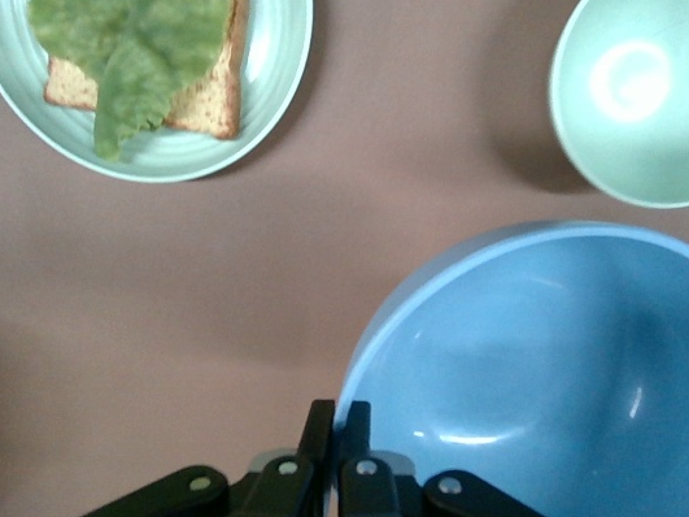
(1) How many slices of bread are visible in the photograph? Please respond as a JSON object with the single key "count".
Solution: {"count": 1}
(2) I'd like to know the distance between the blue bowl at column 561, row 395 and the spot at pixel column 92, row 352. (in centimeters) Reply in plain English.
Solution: approx 33.3 cm
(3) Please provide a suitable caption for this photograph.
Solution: A robotic gripper holds the rim of a blue bowl near a plate of bread and lettuce.
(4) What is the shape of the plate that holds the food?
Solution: The plate is round.
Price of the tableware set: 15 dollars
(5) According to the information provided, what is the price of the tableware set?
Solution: The price of the tableware set is 15 dollars.
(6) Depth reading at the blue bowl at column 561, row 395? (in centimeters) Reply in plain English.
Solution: 19.2 cm from the camera.
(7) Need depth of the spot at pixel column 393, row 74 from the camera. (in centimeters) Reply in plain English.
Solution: Its depth is about 31.1 cm.
